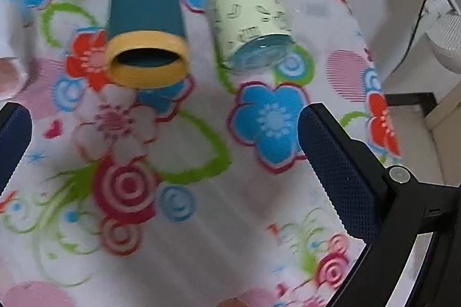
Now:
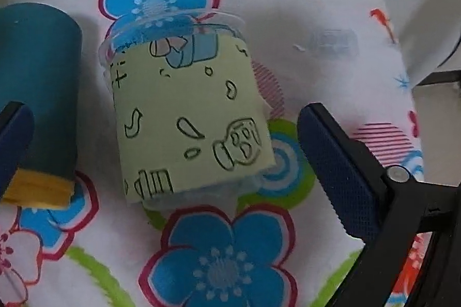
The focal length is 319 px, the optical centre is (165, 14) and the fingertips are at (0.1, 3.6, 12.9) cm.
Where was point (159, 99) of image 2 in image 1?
out of view
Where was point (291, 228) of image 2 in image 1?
[306, 96]
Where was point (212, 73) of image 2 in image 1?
out of view
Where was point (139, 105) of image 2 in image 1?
[237, 2]
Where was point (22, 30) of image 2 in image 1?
out of view
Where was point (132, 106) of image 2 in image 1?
[232, 3]
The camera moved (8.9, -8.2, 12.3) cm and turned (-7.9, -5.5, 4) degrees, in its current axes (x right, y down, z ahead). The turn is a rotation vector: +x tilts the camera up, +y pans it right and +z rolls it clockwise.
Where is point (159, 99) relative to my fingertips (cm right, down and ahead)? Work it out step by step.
In image 1: out of view, so can't triangulate
Estimated depth ≈ 11.3 cm
Right of the camera = (x - centre x) × depth / focal length = (159 - 165) × 11.3 / 319 = -0.2 cm
Down from the camera = (y - centre y) × depth / focal length = (99 - 14) × 11.3 / 319 = 3.0 cm
Offset = (right, down, depth) - fingertips = (-0.2, 3.0, 11.3) - (0.1, 3.6, 12.9) = (-0.3, -0.6, -1.6) cm
If I closed now, would that point be between the fingertips? yes
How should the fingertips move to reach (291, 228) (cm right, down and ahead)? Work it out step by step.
In image 1: (306, 96)
Lens distortion: too large to triangulate
Estimated depth ≈ 12.7 cm
Right of the camera ≈ 6.4 cm
Down from the camera ≈ 11.0 cm
Offset = (right, down, depth) - fingertips = (6.4, 11.0, 12.7) - (0.1, 3.6, 12.9) = (6.3, 7.4, -0.2) cm
If I closed now, would that point be between the fingertips? no
